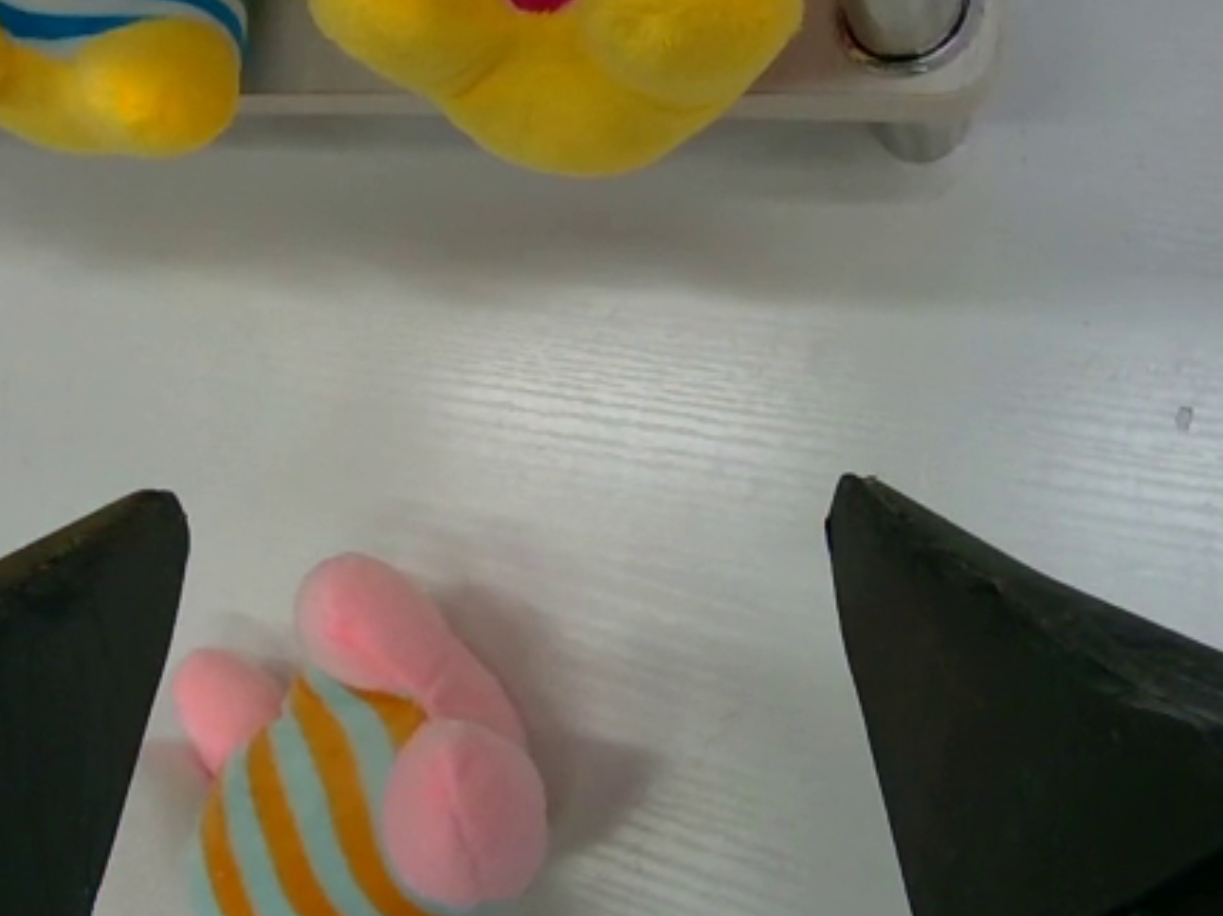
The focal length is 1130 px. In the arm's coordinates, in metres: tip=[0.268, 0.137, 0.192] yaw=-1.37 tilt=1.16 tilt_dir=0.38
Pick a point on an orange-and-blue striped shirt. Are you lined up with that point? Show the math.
Orange-and-blue striped shirt: at (300, 894)
Going straight down, the gripper lands at: (765, 581)
Offset right in the picture ≈ -0.097 m
Offset up in the picture ≈ -0.072 m
Picture right, in the arm's axes = (cos(yaw), sin(yaw)) = (cos(-1.37), sin(-1.37)) = (0.199, -0.980)
Picture up, in the arm's axes = (-sin(yaw), cos(yaw)) = (0.980, 0.199)
Move = offset right * picture right + offset up * picture up = -0.097 * (0.199, -0.980) + (-0.072) * (0.980, 0.199) = (-0.090, 0.081) m
New position = tip + move = (0.268, 0.137) + (-0.090, 0.081) = (0.178, 0.218) m
Distance to move = sqrt((-0.090)^2 + 0.081^2) = 0.121 m
Lined up (within 0.02 m)? 0.121 >= 0.02, so no
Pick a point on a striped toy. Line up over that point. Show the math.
Striped toy: at (371, 826)
Going straight down, the gripper lands at: (765, 581)
Offset right in the picture ≈ -0.079 m
Offset up in the picture ≈ -0.056 m
Picture right, in the arm's axes = (cos(yaw), sin(yaw)) = (cos(-1.37), sin(-1.37)) = (0.199, -0.980)
Picture up, in the arm's axes = (-sin(yaw), cos(yaw)) = (0.980, 0.199)
Move = offset right * picture right + offset up * picture up = -0.079 * (0.199, -0.980) + (-0.056) * (0.980, 0.199) = (-0.071, 0.066) m
New position = tip + move = (0.268, 0.137) + (-0.071, 0.066) = (0.197, 0.203) m
Distance to move = sqrt((-0.071)^2 + 0.066^2) = 0.097 m
Lined up before moving (within 0.02 m)? 0.097 >= 0.02, so no
